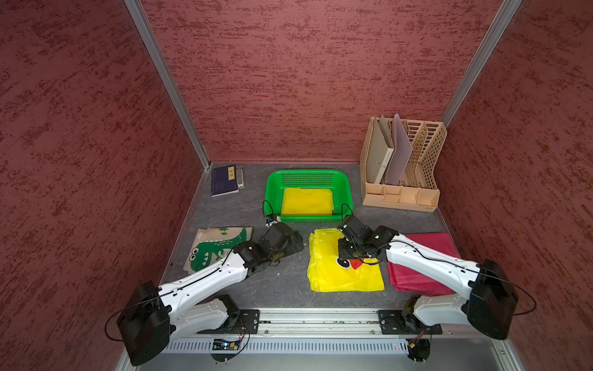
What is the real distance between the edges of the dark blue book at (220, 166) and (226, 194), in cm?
17.8
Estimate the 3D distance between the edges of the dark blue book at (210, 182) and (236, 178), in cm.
13.1
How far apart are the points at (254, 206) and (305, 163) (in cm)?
38.3
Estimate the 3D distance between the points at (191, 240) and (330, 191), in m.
0.65
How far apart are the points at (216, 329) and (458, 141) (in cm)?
114.4
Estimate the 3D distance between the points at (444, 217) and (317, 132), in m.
0.74
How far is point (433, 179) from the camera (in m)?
1.06
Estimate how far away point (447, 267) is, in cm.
46.5
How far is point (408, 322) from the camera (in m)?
0.66
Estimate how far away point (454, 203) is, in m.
0.99
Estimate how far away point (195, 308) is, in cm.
56.1
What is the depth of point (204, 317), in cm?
56.1
